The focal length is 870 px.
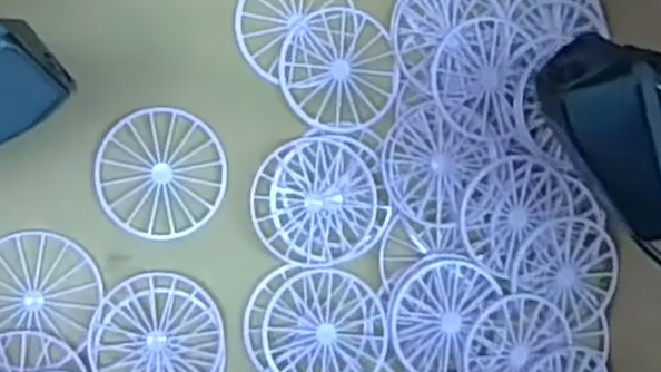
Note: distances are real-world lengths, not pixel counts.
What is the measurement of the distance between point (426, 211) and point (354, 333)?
0.190 ft

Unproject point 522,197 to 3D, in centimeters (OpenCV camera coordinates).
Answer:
(7.9, 0.5, 36.7)

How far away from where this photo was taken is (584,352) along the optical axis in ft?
1.257

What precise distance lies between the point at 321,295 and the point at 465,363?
66 mm

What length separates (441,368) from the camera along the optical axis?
1.185 feet

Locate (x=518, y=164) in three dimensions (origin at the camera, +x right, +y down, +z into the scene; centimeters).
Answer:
(7.7, -0.9, 36.8)

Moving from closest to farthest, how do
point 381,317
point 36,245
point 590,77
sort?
point 590,77 → point 36,245 → point 381,317

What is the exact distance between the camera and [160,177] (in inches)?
13.09

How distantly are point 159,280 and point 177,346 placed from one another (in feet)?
0.087

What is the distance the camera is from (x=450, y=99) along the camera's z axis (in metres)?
0.360

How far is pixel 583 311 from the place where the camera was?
1.260 feet

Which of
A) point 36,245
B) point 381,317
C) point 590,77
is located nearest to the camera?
point 590,77

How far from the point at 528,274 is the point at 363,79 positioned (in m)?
0.106

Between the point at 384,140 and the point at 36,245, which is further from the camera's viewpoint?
the point at 384,140

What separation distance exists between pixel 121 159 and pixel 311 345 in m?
0.104

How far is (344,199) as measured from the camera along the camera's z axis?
35.3 centimetres

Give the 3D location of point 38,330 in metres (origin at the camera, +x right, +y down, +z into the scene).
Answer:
(-0.109, 0.054, 0.318)

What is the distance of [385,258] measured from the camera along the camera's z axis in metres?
0.359

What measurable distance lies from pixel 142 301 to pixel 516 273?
6.06 inches

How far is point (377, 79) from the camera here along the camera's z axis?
0.360 m

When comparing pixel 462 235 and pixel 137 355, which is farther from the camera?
pixel 462 235

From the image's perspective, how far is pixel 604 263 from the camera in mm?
384
